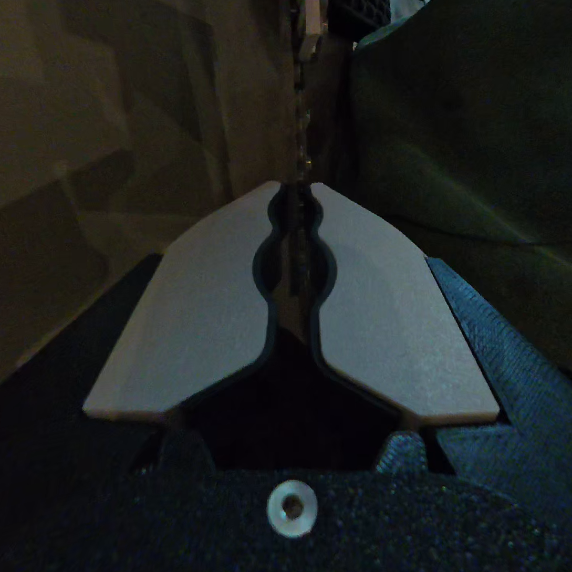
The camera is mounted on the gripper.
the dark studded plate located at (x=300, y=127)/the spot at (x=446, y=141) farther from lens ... the spot at (x=446, y=141)
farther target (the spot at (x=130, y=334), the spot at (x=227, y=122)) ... the spot at (x=227, y=122)
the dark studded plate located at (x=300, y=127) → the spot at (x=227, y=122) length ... 98 mm
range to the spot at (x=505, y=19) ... 227 mm
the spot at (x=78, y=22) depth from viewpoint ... 141 mm
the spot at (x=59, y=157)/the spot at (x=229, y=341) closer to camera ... the spot at (x=229, y=341)
